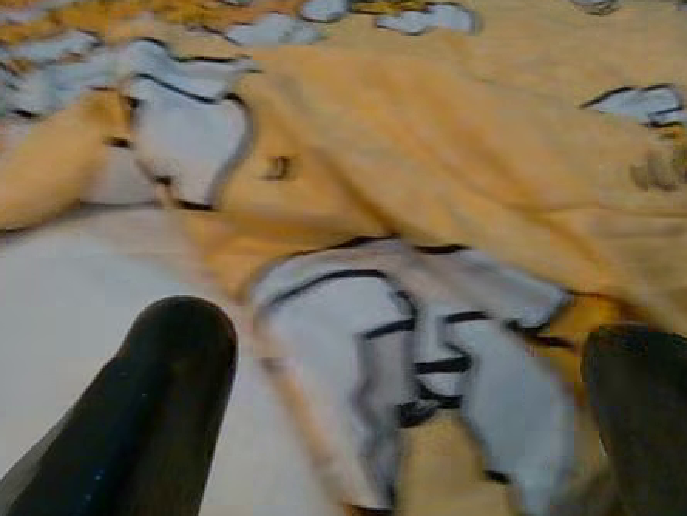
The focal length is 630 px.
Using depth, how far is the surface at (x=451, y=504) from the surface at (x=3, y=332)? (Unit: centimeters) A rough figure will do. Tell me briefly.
Roughly 25 cm in a straight line.
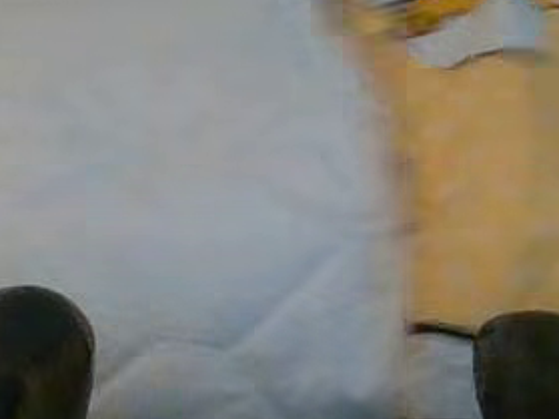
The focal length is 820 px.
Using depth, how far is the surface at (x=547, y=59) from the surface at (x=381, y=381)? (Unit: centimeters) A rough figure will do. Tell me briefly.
Roughly 26 cm in a straight line.
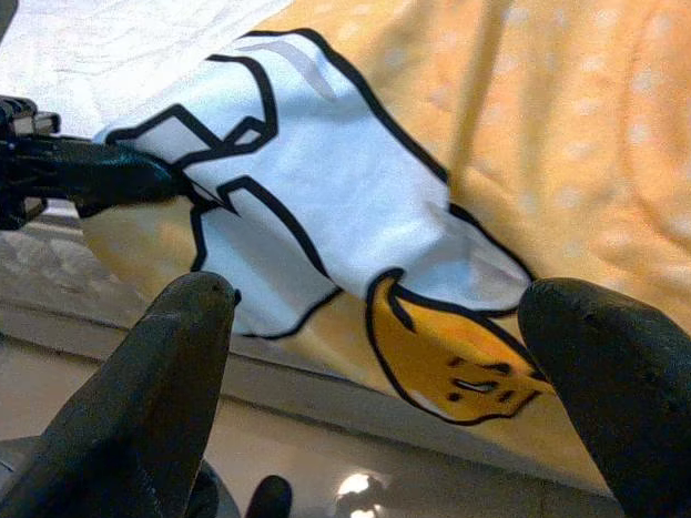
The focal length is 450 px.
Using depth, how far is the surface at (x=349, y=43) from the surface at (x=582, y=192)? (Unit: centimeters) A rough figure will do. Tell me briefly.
Roughly 13 cm in a straight line.
